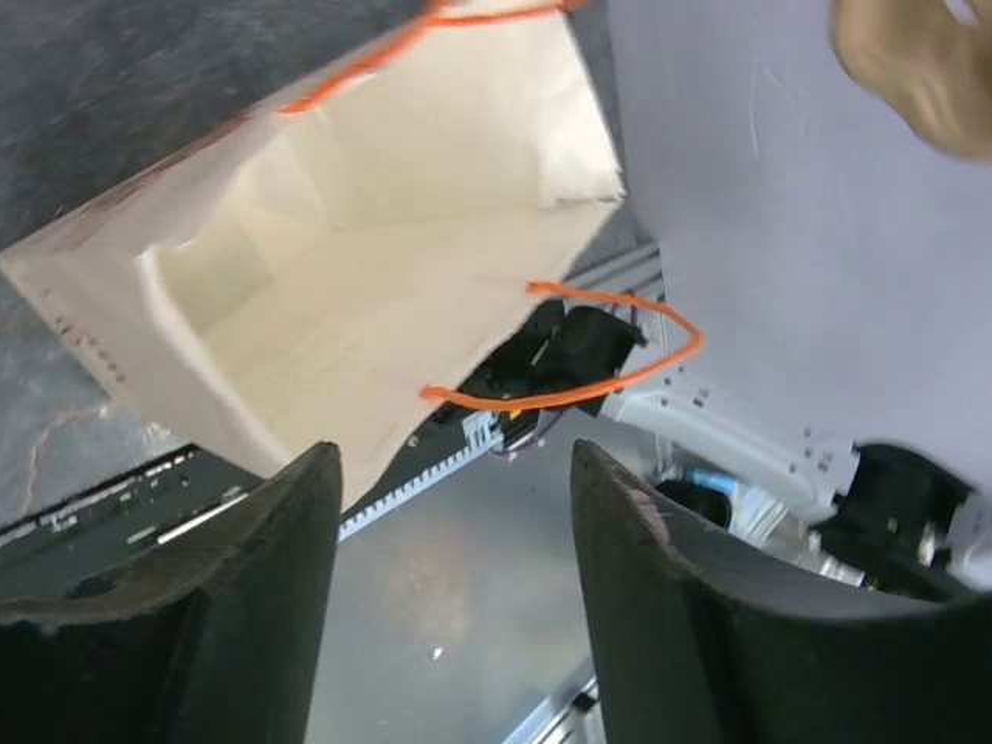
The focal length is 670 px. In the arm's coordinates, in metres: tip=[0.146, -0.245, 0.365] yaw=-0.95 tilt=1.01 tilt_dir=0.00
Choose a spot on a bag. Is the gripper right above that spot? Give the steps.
Bag: pixel (383, 295)
Where the gripper would land: (61, 356)
Gap right in the picture ≈ 0.126 m
Gap up in the picture ≈ 0.035 m
Picture right, in the arm's axes = (cos(yaw), sin(yaw)) = (cos(-0.95), sin(-0.95)) = (0.582, -0.813)
Picture up, in the arm's axes = (-sin(yaw), cos(yaw)) = (0.813, 0.582)
Move = gap right * picture right + gap up * picture up = 0.126 * (0.582, -0.813) + 0.035 * (0.813, 0.582) = (0.102, -0.082) m
Target = tip + move = (0.146, -0.245) + (0.102, -0.082) = (0.248, -0.327) m
Distance to move = sqrt(0.102^2 + (-0.082)^2) = 0.131 m
Lined up (within 0.02 m)? 0.131 >= 0.02, so no
